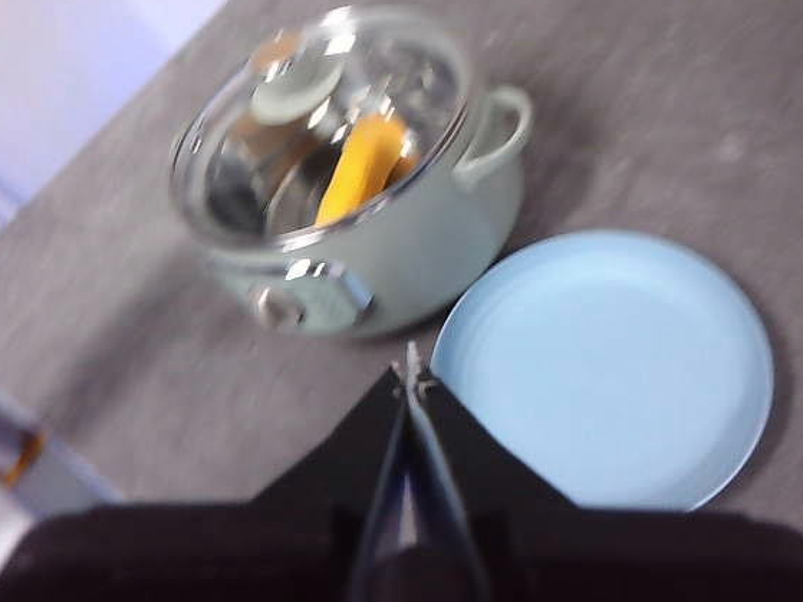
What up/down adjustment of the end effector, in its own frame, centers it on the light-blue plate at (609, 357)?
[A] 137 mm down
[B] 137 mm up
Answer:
A
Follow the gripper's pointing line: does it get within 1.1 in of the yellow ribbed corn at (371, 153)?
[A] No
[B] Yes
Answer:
A
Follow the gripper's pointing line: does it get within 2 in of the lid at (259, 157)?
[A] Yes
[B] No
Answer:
B
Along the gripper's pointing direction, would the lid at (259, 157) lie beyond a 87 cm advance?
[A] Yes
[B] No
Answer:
B
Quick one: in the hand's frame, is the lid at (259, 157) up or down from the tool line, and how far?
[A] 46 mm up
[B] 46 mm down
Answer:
B
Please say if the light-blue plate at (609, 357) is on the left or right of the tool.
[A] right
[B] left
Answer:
A
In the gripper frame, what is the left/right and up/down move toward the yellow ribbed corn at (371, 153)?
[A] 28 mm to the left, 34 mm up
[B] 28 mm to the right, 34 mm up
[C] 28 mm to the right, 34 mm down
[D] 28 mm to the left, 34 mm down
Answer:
D
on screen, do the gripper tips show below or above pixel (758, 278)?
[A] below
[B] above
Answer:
A
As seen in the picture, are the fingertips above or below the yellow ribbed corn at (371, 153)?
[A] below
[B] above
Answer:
A
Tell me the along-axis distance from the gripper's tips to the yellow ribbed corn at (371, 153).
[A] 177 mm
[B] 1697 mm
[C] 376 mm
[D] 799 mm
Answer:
C
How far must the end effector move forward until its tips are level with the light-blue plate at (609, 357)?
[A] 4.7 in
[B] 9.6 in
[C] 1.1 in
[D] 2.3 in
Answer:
B
